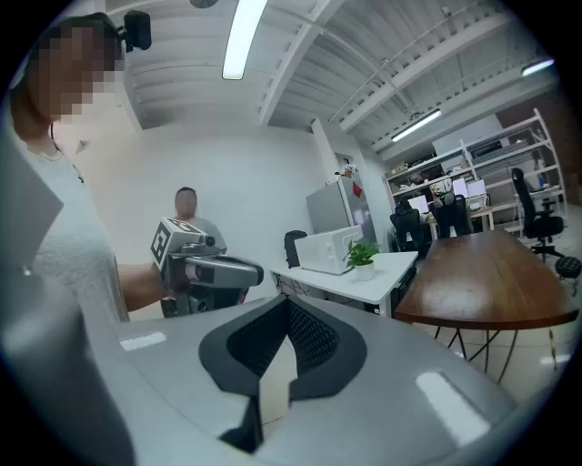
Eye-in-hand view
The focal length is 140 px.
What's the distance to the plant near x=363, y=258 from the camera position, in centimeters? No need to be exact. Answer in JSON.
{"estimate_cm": 61}
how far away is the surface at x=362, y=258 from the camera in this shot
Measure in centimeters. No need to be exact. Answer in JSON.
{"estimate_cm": 61}
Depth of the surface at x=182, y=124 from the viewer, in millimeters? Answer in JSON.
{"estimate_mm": 1222}
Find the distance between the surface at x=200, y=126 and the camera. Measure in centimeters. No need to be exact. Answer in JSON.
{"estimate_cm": 132}
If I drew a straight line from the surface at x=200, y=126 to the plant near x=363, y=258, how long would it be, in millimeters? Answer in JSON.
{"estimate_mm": 2187}
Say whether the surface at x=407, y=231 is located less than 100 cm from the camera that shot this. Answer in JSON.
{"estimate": false}
